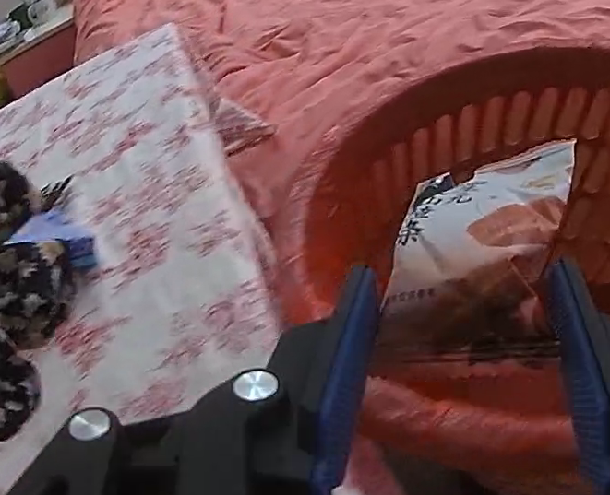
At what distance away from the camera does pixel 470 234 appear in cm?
12.9

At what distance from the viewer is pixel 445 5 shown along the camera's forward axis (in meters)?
0.98

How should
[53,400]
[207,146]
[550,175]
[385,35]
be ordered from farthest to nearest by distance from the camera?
[385,35] > [207,146] > [53,400] > [550,175]

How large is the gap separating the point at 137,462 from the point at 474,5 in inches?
40.11

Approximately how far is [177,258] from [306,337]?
204 millimetres

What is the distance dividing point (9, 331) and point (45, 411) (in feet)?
0.17

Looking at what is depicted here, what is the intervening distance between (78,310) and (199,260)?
3.03 inches

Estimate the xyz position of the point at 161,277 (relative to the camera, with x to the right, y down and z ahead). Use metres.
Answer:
(-0.075, 0.017, 0.289)

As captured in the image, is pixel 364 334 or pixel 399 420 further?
pixel 399 420

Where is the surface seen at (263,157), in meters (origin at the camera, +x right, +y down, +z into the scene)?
(-0.058, -0.121, 0.776)

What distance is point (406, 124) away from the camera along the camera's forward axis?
361 mm

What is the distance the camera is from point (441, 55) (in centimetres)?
82.8

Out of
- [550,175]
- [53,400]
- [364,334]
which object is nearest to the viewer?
[364,334]

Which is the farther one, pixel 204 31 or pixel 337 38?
pixel 204 31

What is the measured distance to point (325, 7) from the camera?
116.4cm

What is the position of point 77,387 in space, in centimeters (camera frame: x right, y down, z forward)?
(-11.3, 7.0, 25.5)

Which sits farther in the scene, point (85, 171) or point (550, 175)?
point (85, 171)

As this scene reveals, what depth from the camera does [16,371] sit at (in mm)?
261

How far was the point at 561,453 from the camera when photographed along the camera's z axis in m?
0.17

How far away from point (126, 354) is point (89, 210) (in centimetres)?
13.3

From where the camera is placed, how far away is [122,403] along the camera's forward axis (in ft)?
0.79

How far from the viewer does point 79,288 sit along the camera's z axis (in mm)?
306

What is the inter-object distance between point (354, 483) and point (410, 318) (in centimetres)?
9.7
